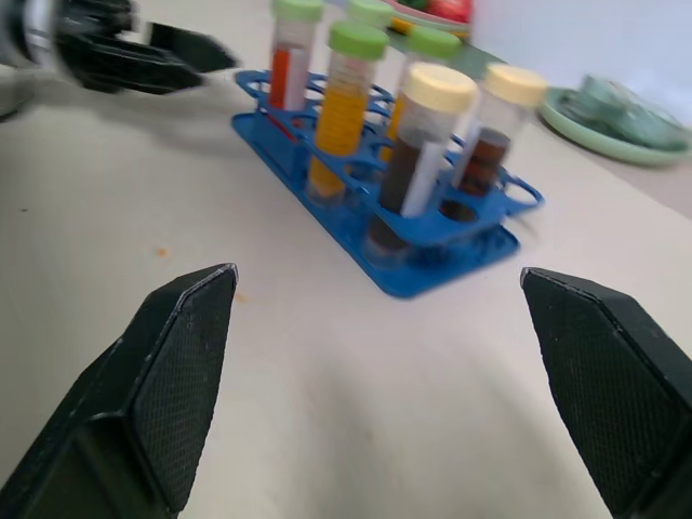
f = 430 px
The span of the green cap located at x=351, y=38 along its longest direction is 0.033 metres.
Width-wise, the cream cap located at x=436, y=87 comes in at 0.033 metres.
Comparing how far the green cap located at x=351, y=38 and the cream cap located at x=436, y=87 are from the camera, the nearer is the cream cap.
